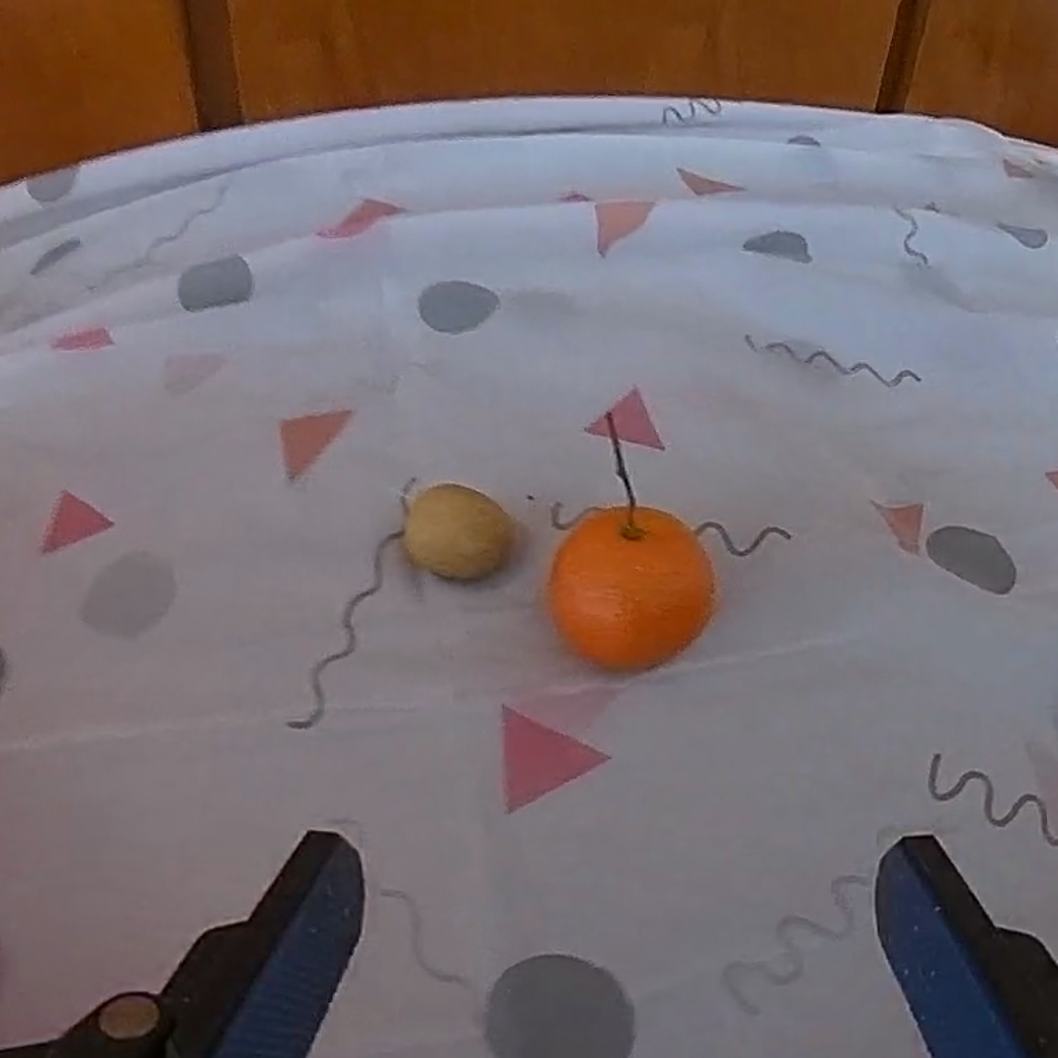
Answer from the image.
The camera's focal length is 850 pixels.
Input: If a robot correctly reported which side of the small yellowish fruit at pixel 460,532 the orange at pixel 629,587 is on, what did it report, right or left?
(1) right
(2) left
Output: (1) right
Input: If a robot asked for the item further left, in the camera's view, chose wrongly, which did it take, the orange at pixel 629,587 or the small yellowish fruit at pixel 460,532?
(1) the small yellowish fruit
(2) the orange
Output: (2) the orange
